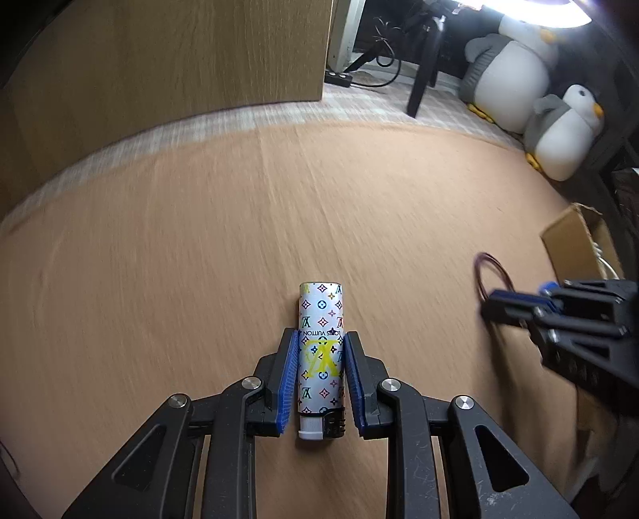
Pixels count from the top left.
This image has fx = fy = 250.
Operator: is pixel <344, 262> closer than 26 cm to the camera
Robot: Yes.
Operator: Looking at this photo, is pixel <187, 356> or pixel <303, 147> farther from where the picture was taken?
Robot: Pixel <303, 147>.
Operator: From where this photo was taken, how far away is pixel <287, 72>?
Robot: Around 18.9 cm.
